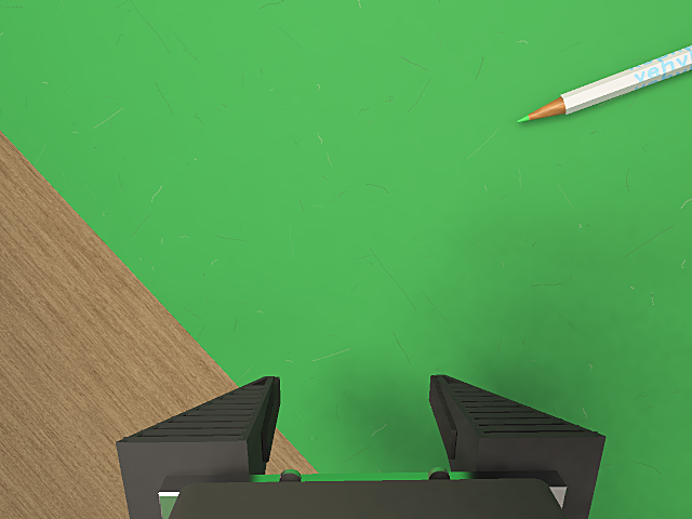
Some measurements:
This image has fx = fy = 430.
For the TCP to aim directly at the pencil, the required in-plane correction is 11.6 centimetres right and 10.3 centimetres up.
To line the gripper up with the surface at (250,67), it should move 5.4 centimetres left and 11.7 centimetres up.
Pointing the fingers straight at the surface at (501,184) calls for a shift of 7.7 centimetres right and 5.8 centimetres up.
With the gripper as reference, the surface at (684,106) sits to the right.
